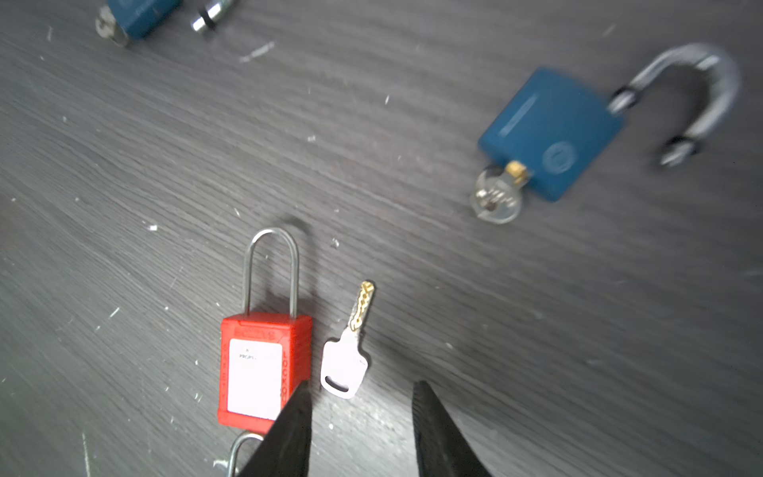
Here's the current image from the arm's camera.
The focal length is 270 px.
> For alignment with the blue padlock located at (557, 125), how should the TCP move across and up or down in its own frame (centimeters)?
7.5 cm right; 7.8 cm up.
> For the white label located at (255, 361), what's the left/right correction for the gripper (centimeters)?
4.7 cm left.
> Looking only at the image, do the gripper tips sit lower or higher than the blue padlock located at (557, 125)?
Lower.
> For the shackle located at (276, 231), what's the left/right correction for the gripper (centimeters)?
4.1 cm left.
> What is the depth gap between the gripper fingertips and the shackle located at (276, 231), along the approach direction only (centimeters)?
Approx. 5.8 cm.
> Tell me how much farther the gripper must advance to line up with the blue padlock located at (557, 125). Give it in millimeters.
Approx. 46 mm.
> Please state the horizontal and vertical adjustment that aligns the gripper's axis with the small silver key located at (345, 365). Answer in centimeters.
0.8 cm left; 2.1 cm down.
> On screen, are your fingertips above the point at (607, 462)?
Yes.
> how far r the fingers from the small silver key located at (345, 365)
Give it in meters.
Approx. 0.036 m.
